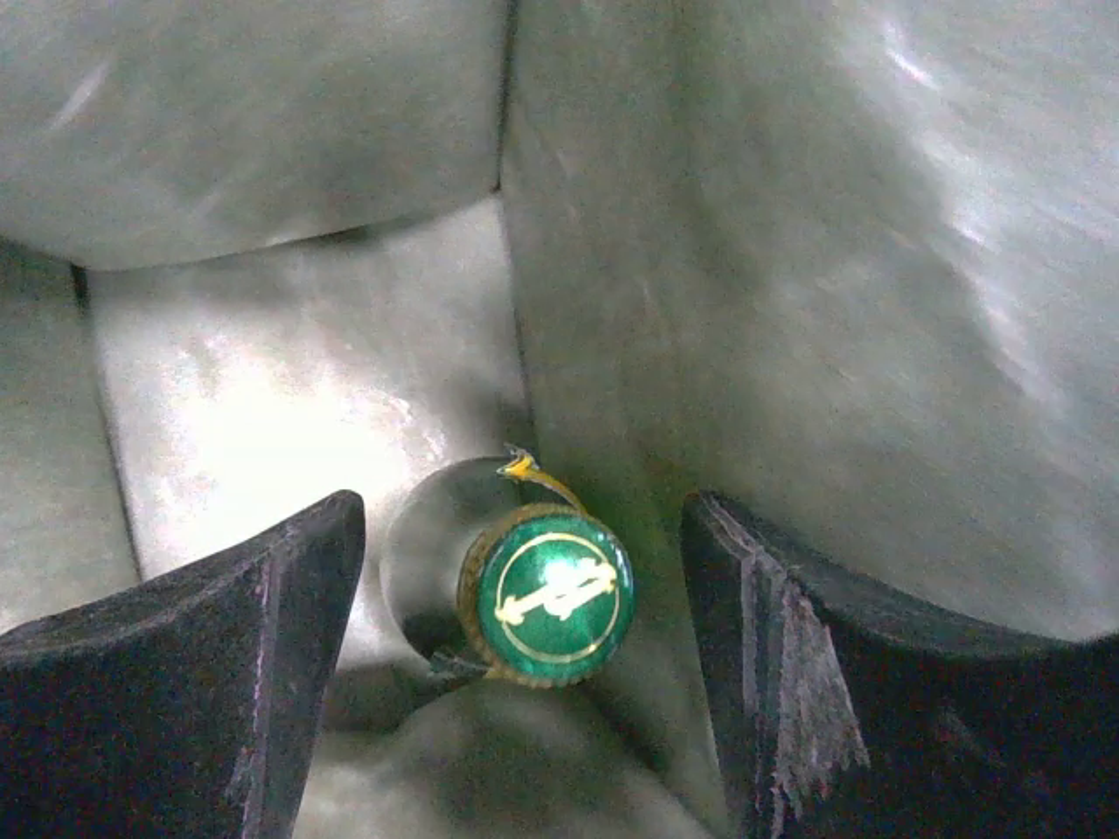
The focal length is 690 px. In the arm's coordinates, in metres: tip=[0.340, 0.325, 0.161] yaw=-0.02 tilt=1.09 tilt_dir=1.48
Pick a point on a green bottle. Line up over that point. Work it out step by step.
Green bottle: pixel (507, 584)
Going straight down, the gripper lands at: (485, 533)
Gap right in the picture ≈ -0.008 m (measured parallel to the ground, though from here the point appears right of the landing spot)
Gap up in the picture ≈ -0.016 m
Picture right, in the arm's axes = (cos(yaw), sin(yaw)) = (cos(-0.02), sin(-0.02)) = (1.000, -0.020)
Picture up, in the arm's axes = (-sin(yaw), cos(yaw)) = (0.020, 1.000)
Move = gap right × picture right + gap up × picture up = -0.008 × (1.000, -0.020) + (-0.016) × (0.020, 1.000) = (-0.008, -0.016) m
New position = tip + move = (0.340, 0.325) + (-0.008, -0.016) = (0.332, 0.309) m
Distance to move = √((-0.008)² + (-0.016)²) = 0.018 m
Lined up before the move (within 0.02 m)? 0.018 < 0.02, so yes
